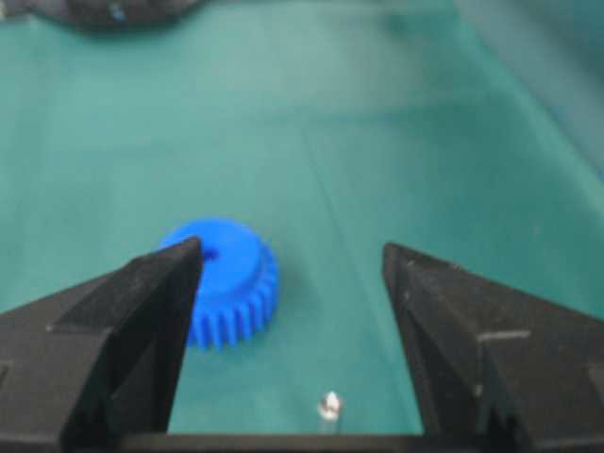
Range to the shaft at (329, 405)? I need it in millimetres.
292mm
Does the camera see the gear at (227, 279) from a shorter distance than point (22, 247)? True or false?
true
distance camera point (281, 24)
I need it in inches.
26in
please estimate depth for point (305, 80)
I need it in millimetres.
575mm
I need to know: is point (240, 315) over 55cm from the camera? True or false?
false
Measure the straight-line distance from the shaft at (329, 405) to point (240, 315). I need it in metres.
0.09m
